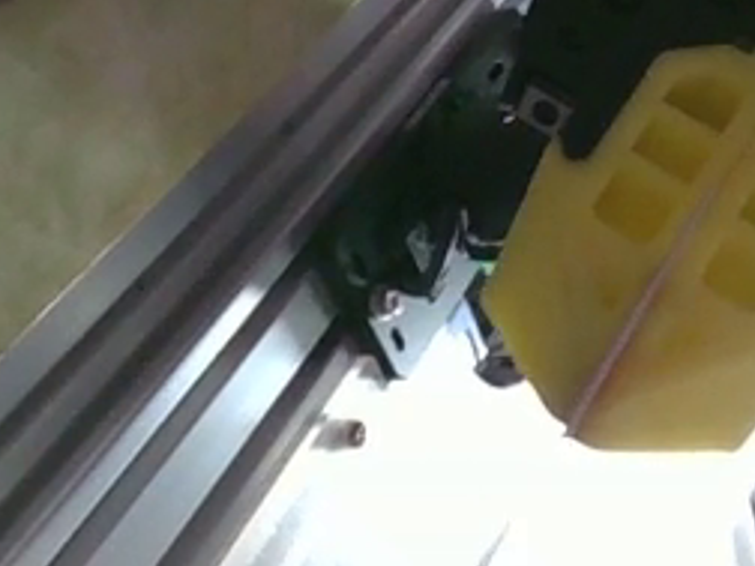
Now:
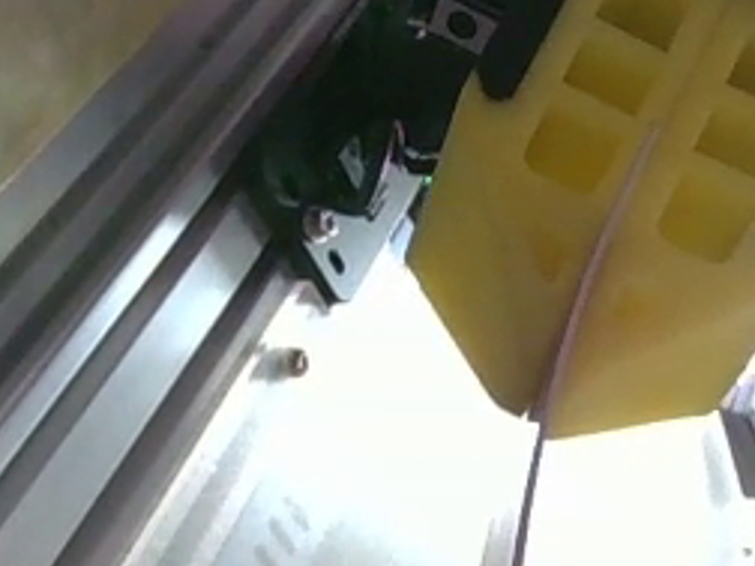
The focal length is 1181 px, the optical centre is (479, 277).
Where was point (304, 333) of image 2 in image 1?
[363, 406]
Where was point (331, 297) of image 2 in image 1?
[390, 373]
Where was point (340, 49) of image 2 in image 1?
[411, 138]
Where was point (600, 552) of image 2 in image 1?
out of view
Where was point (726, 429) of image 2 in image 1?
out of view
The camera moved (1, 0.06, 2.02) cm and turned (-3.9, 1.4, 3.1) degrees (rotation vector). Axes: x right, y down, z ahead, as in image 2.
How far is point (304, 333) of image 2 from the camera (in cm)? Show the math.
Same point in image 1: (363, 406)
Lens distortion: small
Without the rotation = (363, 406) rotated by (3.9, -1.4, -3.1) degrees = (339, 332)
Parallax in x = 339 − 304 = 35 px
Pixels from centre = 339 − 479 = -140 px
Depth = (focal length × move right − pixels from centre × move ahead) / parallax = (1181 × 1 − (-140) × 2.02) / 35 = (1181 − (-282.8)) / 35 = 1463.8 / 35 = 41.8 cm
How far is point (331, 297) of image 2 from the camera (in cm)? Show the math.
Same point in image 1: (390, 373)
Lens distortion: small
Without the rotation = (390, 373) rotated by (3.9, -1.4, -3.1) degrees = (364, 298)
Parallax in x = 364 − 331 = 33 px
Pixels from centre = 364 − 479 = -115 px
Depth = (focal length × move right − pixels from centre × move ahead) / parallax = (1181 × 1 − (-115) × 2.02) / 33 = (1181 − (-232.3)) / 33 = 1413.3 / 33 = 42.8 cm
